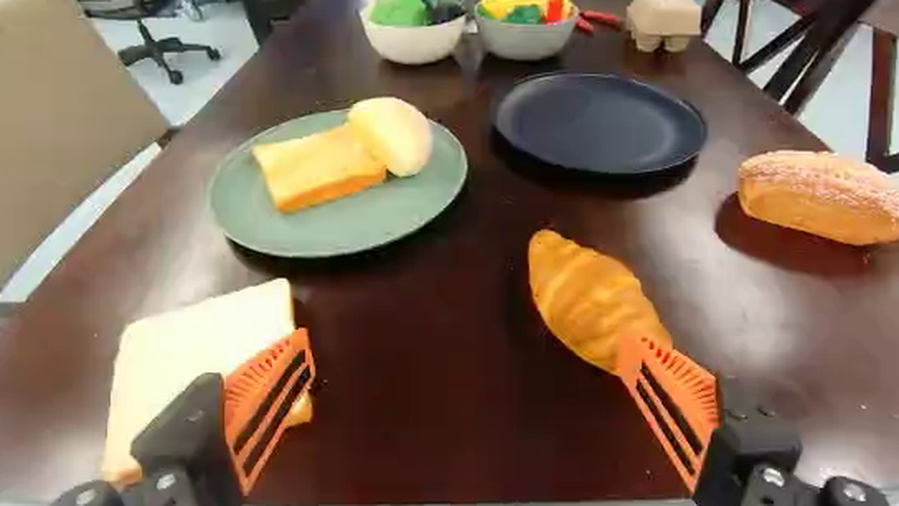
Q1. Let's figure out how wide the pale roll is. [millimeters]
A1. about 64 millimetres

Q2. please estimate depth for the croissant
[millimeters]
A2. about 260 millimetres

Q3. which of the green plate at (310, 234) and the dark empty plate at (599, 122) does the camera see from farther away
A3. the dark empty plate

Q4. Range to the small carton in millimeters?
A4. about 634 millimetres

